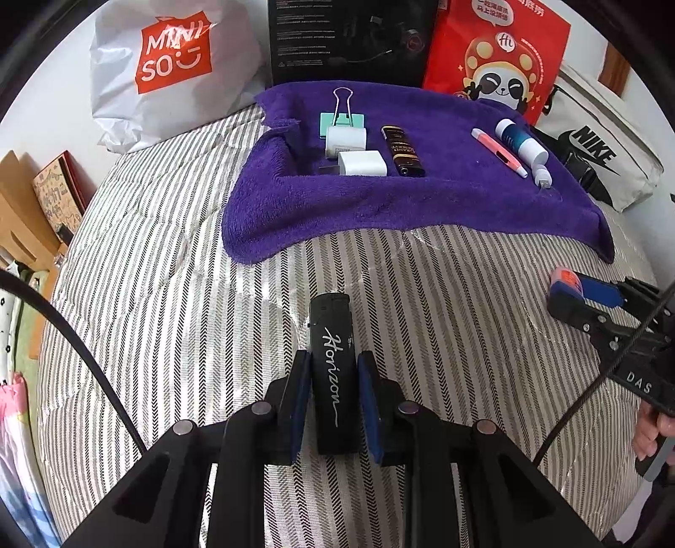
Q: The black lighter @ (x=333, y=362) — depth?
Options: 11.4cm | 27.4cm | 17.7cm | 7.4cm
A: 11.4cm
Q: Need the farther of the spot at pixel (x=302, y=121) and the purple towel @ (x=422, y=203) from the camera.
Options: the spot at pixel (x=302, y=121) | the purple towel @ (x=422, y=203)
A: the spot at pixel (x=302, y=121)
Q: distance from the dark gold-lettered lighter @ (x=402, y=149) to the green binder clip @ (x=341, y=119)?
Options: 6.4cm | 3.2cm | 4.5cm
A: 6.4cm
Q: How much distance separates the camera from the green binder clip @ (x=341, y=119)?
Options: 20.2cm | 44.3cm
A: 20.2cm
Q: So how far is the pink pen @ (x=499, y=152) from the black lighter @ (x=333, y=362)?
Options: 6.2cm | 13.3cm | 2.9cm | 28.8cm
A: 28.8cm
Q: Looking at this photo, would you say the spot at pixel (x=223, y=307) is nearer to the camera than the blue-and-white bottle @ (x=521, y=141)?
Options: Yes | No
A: Yes
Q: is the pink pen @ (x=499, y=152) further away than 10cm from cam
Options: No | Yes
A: Yes
